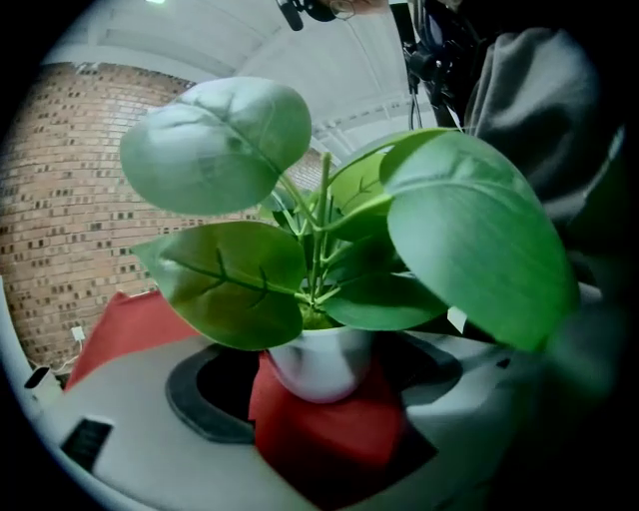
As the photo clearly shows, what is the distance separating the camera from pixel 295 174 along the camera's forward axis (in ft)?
9.433

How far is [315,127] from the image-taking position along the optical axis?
301.4 centimetres

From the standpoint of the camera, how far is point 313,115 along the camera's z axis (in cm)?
279.8

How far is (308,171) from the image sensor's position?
10.676 feet

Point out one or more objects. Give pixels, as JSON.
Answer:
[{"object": "small white flower pot", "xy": [317, 361]}]
